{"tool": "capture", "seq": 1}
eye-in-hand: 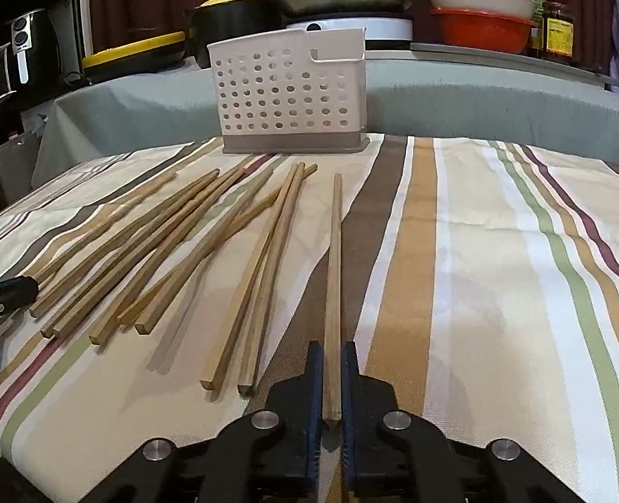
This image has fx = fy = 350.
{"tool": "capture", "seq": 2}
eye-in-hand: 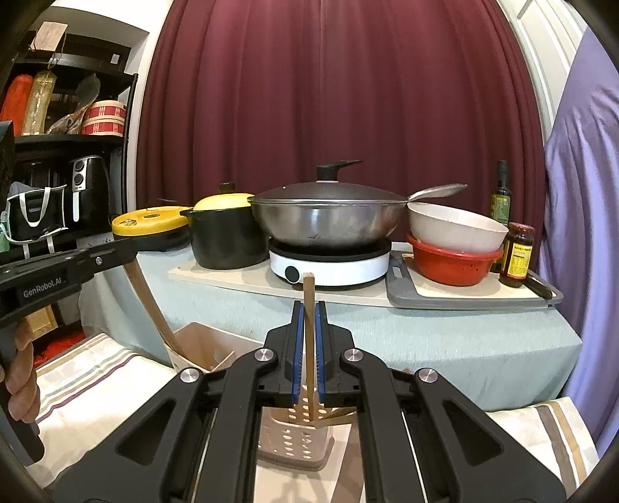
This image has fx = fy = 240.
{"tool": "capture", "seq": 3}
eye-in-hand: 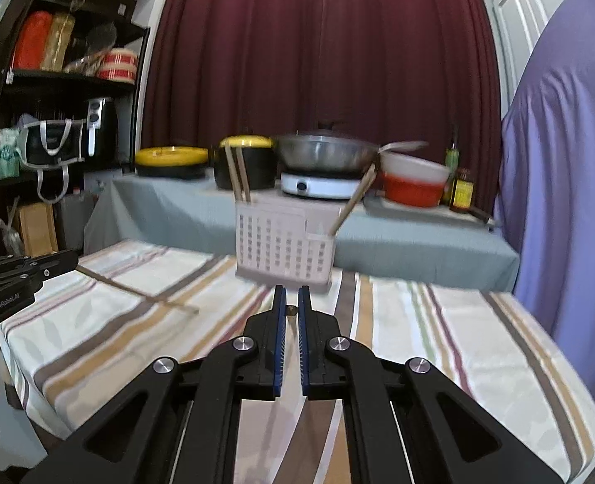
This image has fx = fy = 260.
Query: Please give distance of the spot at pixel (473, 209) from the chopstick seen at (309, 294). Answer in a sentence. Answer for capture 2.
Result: That's roughly 0.830 meters.
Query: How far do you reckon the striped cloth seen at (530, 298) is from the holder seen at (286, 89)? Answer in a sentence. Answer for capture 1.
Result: The distance is about 0.326 meters.
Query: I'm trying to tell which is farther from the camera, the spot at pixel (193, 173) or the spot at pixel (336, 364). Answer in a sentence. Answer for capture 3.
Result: The spot at pixel (193, 173), it's more distant.
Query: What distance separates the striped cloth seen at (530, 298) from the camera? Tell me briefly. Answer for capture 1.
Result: Roughly 0.150 meters from the viewpoint.
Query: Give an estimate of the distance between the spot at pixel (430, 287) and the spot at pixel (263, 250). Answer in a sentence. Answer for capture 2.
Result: That's roughly 0.396 meters.
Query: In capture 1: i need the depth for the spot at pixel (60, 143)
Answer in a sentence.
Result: I'd estimate 0.721 meters.
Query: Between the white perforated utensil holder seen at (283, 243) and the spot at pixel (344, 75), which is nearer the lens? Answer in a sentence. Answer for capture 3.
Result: The white perforated utensil holder seen at (283, 243) is in front.
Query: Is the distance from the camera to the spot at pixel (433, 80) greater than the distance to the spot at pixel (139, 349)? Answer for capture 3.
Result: Yes
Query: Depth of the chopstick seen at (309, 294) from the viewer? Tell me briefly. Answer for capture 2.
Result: About 0.119 meters.
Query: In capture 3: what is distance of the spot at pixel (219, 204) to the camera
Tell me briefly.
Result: About 0.689 meters.
